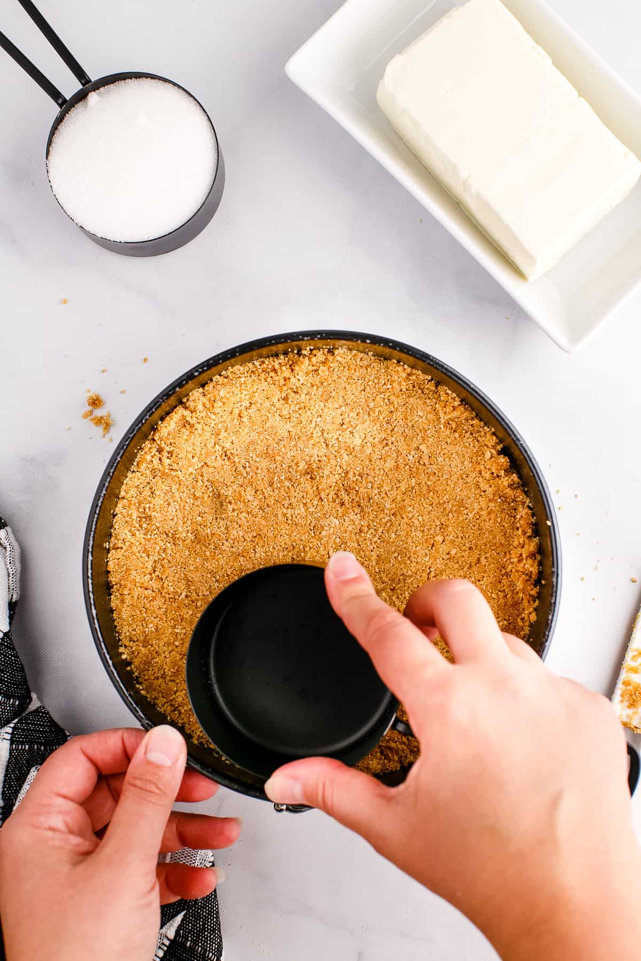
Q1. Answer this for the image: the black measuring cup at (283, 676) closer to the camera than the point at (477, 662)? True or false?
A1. False.

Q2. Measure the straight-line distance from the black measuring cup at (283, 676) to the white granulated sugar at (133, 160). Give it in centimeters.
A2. ~23.4 centimetres.

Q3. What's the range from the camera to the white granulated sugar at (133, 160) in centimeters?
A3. ~41.6 centimetres.

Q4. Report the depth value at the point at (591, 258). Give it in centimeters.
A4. ~43.4 centimetres.

